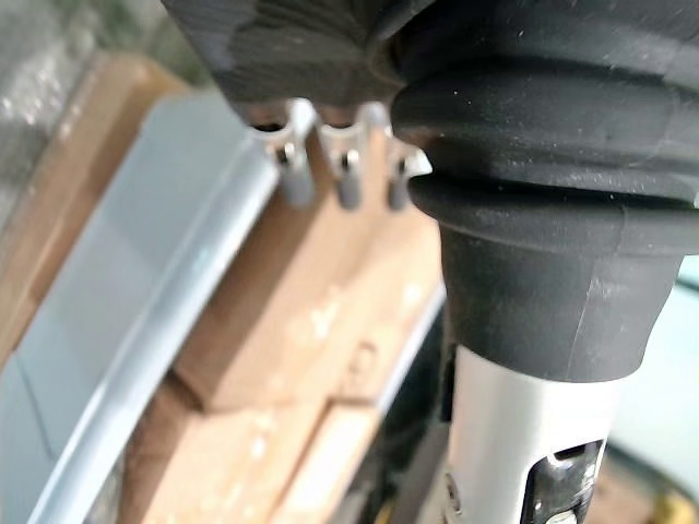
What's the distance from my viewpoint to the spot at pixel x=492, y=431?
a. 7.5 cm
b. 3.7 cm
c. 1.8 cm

a

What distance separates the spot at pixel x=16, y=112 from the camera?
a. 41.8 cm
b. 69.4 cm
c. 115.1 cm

a

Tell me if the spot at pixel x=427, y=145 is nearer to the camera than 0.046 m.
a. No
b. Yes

a

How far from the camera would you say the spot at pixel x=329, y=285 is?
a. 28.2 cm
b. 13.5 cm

a

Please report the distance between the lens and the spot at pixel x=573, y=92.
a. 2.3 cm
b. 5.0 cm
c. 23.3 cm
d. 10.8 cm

b

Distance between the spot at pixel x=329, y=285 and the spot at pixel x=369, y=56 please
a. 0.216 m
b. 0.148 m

a

